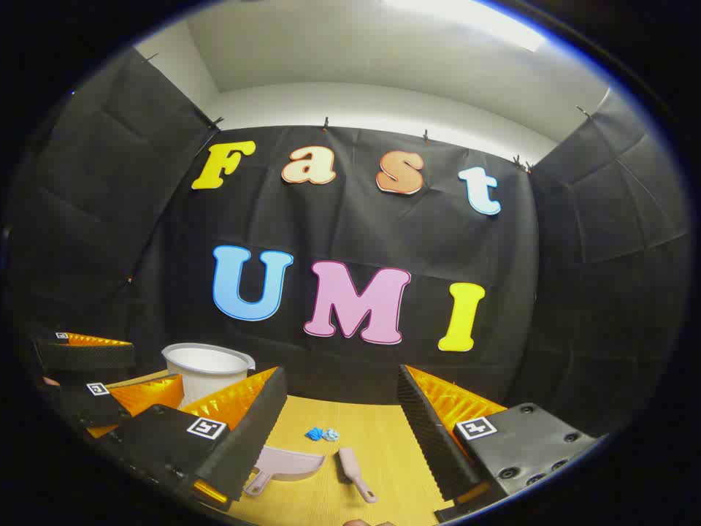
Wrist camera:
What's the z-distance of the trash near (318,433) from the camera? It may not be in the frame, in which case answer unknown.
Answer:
19.1 inches
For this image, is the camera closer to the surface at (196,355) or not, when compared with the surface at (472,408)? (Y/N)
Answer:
N
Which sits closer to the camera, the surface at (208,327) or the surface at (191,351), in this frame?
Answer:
the surface at (191,351)
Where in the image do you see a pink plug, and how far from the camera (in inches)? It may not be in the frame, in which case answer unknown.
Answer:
unknown
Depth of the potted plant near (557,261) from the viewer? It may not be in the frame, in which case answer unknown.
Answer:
unknown
